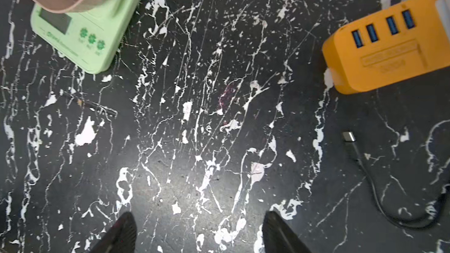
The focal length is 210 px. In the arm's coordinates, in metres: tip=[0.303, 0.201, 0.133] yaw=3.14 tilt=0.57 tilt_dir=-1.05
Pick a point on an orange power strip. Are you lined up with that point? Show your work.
Orange power strip: at (398, 44)
Spot straight below the gripper: (237, 161)
Error right in the image ~ 0.117 m
Error up in the image ~ 0.093 m
Image right, in the arm's axes = (cos(yaw), sin(yaw)) = (cos(3.14), sin(3.14)) = (-1.000, 0.002)
Image up, in the arm's axes = (-sin(yaw), cos(yaw)) = (-0.002, -1.000)
Move = error right * image right + error up * image up = 0.117 * (-1.000, 0.002) + 0.093 * (-0.002, -1.000) = (-0.117, -0.093) m
Target = tip + move = (0.303, 0.201) + (-0.117, -0.093) = (0.186, 0.108) m
Length of the move = sqrt((-0.117)**2 + (-0.093)**2) = 0.149 m
Lined up (within 0.02 m)? 0.149 >= 0.02, so no
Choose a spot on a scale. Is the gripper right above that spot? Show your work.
Scale: at (85, 35)
Spot straight below the gripper: (237, 161)
Error right in the image ~ -0.174 m
Error up in the image ~ 0.129 m
Image right, in the arm's axes = (cos(yaw), sin(yaw)) = (cos(3.14), sin(3.14)) = (-1.000, 0.002)
Image up, in the arm's axes = (-sin(yaw), cos(yaw)) = (-0.002, -1.000)
Move = error right * image right + error up * image up = -0.174 * (-1.000, 0.002) + 0.129 * (-0.002, -1.000) = (0.174, -0.129) m
Target = tip + move = (0.303, 0.201) + (0.174, -0.129) = (0.477, 0.072) m
Length of the move = sqrt(0.174**2 + (-0.129)**2) = 0.217 m
Lined up (within 0.02 m)? 0.217 >= 0.02, so no
